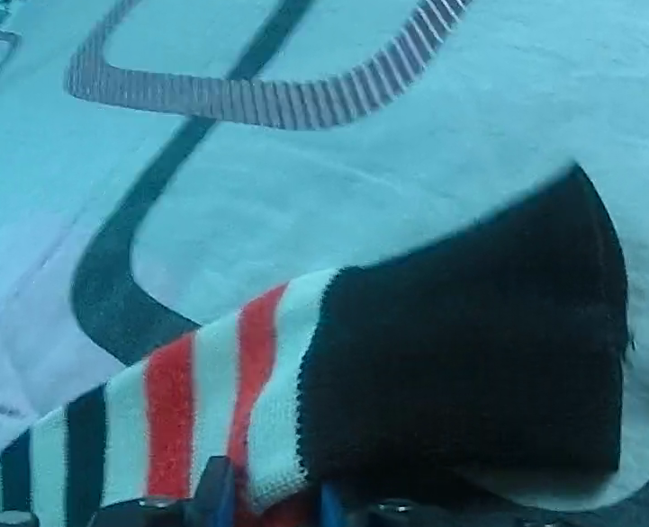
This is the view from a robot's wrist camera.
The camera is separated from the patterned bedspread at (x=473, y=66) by 218 millimeters.
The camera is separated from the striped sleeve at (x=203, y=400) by 183 millimeters.
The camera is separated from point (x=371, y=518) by 98 millimeters.
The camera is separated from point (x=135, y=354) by 221 millimeters.
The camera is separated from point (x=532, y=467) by 135 millimeters.
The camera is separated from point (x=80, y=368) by 231 millimeters.
